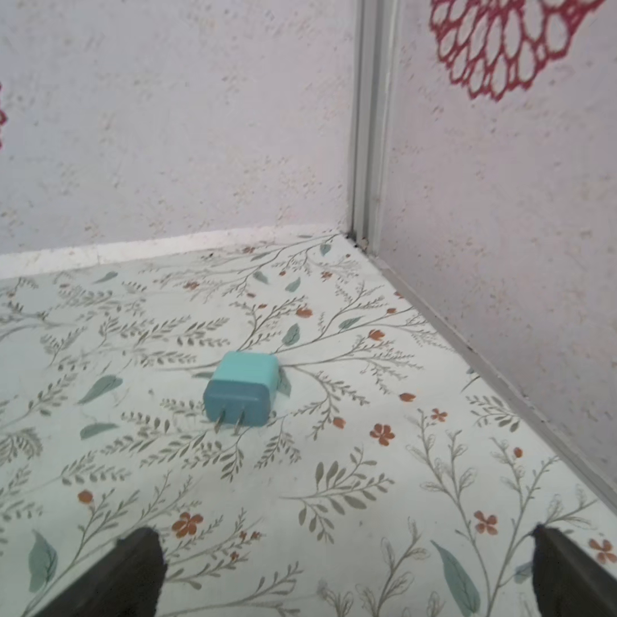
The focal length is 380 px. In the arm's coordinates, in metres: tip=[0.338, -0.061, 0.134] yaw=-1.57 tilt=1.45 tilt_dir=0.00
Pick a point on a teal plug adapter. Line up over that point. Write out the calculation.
Teal plug adapter: at (243, 388)
Where the gripper would land: below the picture
Error right in the picture ≈ -0.072 m
Error up in the picture ≈ 0.142 m
Picture right, in the arm's axes = (cos(yaw), sin(yaw)) = (cos(-1.57), sin(-1.57)) = (0.001, -1.000)
Picture up, in the arm's axes = (-sin(yaw), cos(yaw)) = (1.000, 0.001)
Move = error right * picture right + error up * picture up = -0.072 * (0.001, -1.000) + 0.142 * (1.000, 0.001) = (0.142, 0.072) m
New position = tip + move = (0.338, -0.061) + (0.142, 0.072) = (0.480, 0.011) m
Distance to move = sqrt(0.142^2 + 0.072^2) = 0.159 m
Lined up before the move (within 0.02 m)? 0.159 >= 0.02, so no
